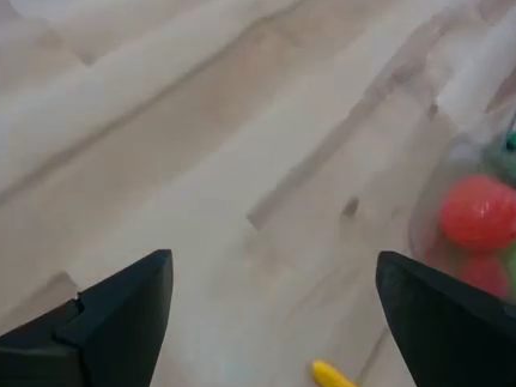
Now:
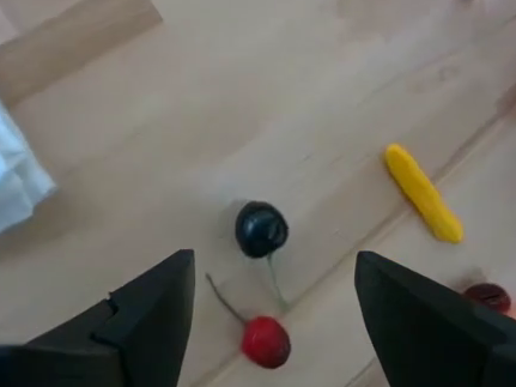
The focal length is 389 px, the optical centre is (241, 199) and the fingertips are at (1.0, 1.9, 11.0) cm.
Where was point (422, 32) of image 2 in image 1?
[320, 252]
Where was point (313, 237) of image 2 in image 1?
out of view
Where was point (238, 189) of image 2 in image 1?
out of view
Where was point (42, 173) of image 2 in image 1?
out of view
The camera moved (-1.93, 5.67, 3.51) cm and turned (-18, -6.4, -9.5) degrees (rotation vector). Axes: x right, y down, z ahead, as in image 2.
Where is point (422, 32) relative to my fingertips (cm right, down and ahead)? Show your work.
Same point in image 1: (320, 252)
Lens distortion: small
Corrected for the turn = (320, 252) rotated by (18, 6.4, 9.5) degrees = (367, 145)
Shift in y = 145 - 32 = 113 px
Pixels from centre = 145 - 199 = -54 px
Depth = (focal length * move down - pixels from centre * move ahead) / shift = (389 * 5.67 - (-54) * 3.51) / 113 = (2205.63 - (-189.54)) / 113 = 2395.17 / 113 = 21.2 cm
Right of the camera = (x - centre x) * depth / focal length = (422 - 241) * 21.2 / 389 = 9.9 cm
Down from the camera = (y - centre y) * depth / focal length = (32 - 199) * 21.2 / 389 = -9.1 cm
Offset = (right, down, depth) - fingertips = (9.9, -9.1, 21.2) - (1.0, 1.9, 11.0) = (8.9, -11.0, 10.2) cm
Between the fingers? no
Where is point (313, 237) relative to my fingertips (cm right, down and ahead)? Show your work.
Same point in image 1: out of view, so can't triangulate
Estimated depth ≈ 19.1 cm
Right of the camera = (x - centre x) * depth / focal length = (313 - 241) * 19.1 / 389 = 3.5 cm
Down from the camera = (y - centre y) * depth / focal length = (237 - 199) * 19.1 / 389 = 1.9 cm
Offset = (right, down, depth) - fingertips = (3.5, 1.9, 19.1) - (1.0, 1.9, 11.0) = (2.5, 0.0, 8.1) cm
Between the fingers? no
